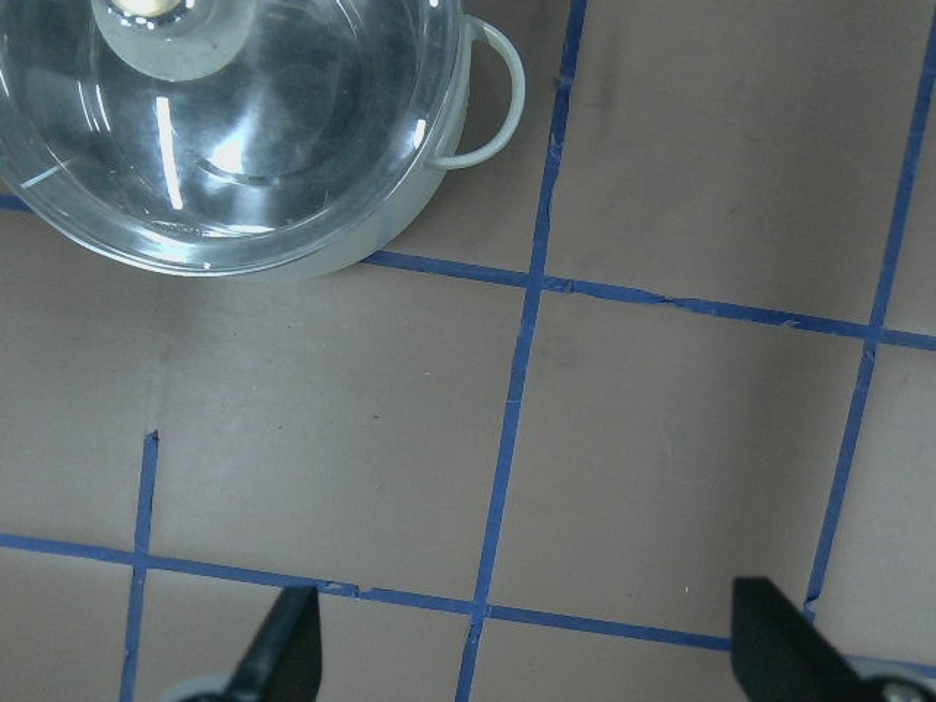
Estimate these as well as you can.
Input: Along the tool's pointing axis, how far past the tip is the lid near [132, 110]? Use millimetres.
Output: 232 millimeters along the approach axis.
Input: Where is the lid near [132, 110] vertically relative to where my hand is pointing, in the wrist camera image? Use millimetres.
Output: Looks like 166 millimeters up.
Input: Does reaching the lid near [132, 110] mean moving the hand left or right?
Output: That's left.
